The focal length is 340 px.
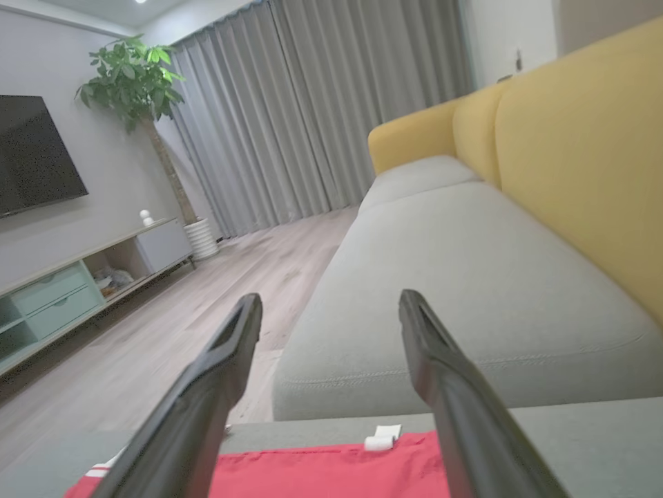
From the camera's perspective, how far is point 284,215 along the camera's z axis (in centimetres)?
385.7

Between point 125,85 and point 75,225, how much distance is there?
121.1cm

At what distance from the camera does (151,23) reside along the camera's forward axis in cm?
346.0

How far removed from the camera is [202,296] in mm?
2226

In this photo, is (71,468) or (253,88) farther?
(253,88)

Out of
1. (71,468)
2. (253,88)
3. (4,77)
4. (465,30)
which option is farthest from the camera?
(253,88)

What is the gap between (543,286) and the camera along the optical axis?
1.699ft

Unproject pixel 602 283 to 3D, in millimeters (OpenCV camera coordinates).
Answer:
(398, 51, 496)

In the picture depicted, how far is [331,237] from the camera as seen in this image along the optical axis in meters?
2.614

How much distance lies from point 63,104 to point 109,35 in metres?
1.059

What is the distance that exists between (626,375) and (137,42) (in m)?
3.690

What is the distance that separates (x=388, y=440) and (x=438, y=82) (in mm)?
3453

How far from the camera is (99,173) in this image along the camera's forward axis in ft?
8.927

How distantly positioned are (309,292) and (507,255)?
1174 millimetres

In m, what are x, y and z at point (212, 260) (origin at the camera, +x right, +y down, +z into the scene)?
(-1.131, 0.110, 3.213)

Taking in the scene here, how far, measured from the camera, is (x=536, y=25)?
1.495m

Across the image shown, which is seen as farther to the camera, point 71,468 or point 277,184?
point 277,184

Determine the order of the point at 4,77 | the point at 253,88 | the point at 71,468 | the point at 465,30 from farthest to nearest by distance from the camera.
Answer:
the point at 253,88 → the point at 465,30 → the point at 4,77 → the point at 71,468

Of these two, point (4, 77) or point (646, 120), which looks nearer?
point (646, 120)

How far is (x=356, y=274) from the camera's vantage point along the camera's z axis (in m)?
0.766

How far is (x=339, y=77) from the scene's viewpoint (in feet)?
10.921

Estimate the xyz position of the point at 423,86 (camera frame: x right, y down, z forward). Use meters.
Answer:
(0.830, -1.469, 3.222)

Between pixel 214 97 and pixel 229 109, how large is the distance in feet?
0.639
